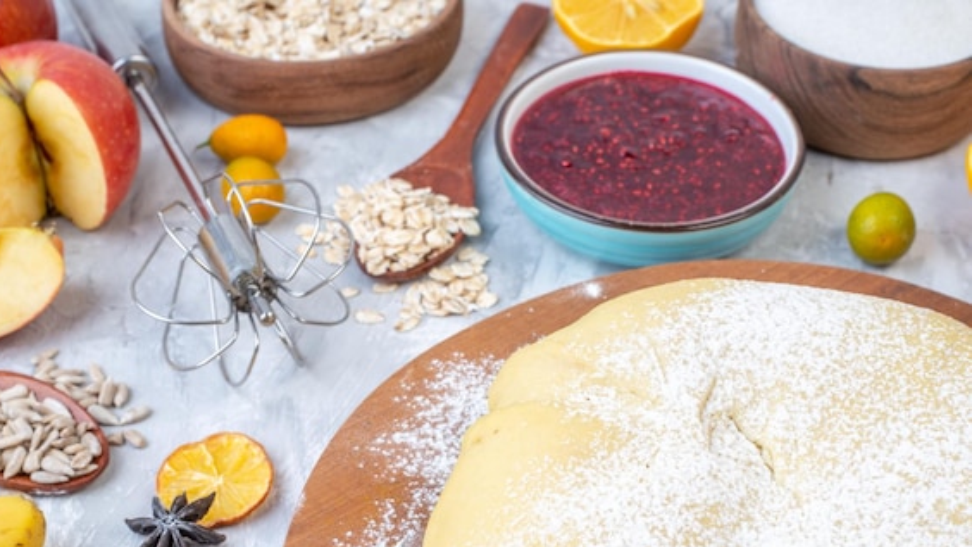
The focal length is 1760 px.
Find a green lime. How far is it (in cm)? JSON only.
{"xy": [881, 228], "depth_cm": 66.7}
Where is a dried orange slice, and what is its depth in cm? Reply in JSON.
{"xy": [218, 475], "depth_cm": 61.2}
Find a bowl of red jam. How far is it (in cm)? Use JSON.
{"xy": [648, 157], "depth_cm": 68.7}
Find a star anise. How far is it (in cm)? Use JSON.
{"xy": [174, 532], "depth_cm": 58.5}
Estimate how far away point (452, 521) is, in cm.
52.7
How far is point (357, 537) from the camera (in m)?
0.560
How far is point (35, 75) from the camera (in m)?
0.682
